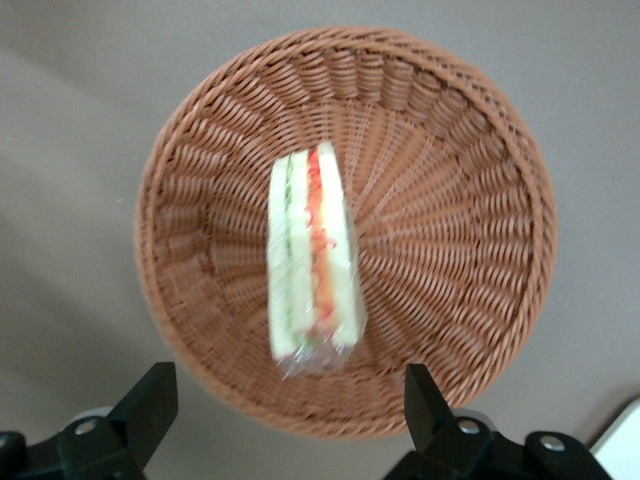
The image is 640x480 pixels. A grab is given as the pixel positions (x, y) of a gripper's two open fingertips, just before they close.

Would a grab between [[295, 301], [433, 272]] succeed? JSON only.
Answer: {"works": false, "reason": "finger_hits_object"}

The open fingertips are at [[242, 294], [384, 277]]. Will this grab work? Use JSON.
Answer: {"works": true}

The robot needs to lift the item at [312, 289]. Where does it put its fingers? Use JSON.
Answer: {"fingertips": [[257, 307], [365, 258]]}

